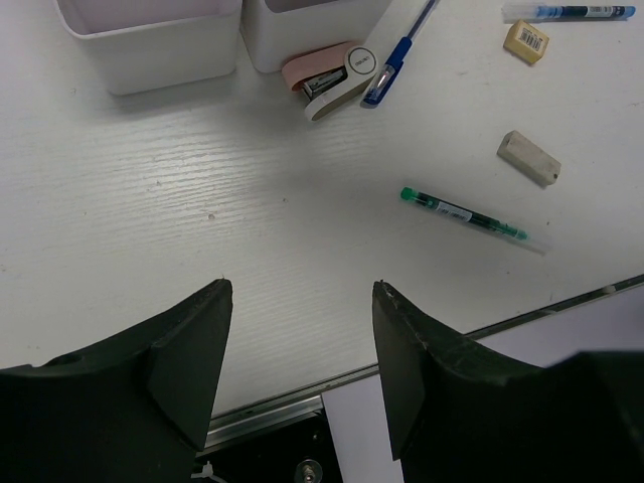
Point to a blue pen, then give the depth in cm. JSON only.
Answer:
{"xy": [397, 62], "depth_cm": 31.1}

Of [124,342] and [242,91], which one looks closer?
[124,342]

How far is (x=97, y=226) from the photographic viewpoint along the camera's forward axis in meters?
0.26

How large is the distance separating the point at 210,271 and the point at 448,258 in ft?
0.60

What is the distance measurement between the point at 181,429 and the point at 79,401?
4.7 cm

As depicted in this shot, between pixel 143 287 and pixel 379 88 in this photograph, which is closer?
pixel 143 287

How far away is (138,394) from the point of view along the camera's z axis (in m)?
0.07

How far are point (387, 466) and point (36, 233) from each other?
29.1 centimetres

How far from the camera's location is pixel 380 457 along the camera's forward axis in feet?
0.94

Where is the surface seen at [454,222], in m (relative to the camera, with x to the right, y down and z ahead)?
(0.113, -0.018, 0.319)

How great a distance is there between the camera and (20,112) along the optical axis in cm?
25.6

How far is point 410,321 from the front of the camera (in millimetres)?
100

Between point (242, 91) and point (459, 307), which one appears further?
point (459, 307)

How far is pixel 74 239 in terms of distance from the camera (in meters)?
0.26

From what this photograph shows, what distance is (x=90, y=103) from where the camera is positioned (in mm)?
266

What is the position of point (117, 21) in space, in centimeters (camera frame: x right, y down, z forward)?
(-13.3, -15.0, 26.3)

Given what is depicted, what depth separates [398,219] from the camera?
0.31m

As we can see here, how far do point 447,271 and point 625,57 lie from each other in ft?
0.93
